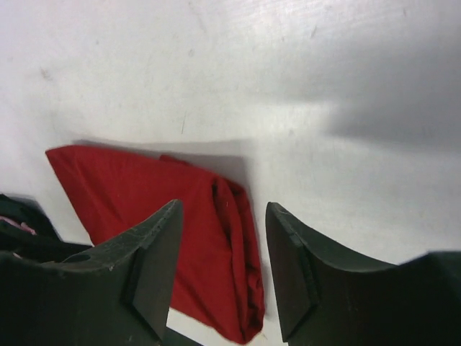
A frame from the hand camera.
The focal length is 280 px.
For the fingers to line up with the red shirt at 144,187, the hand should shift 3.0 in to the left.
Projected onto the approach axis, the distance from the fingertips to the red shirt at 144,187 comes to 3.1 in.
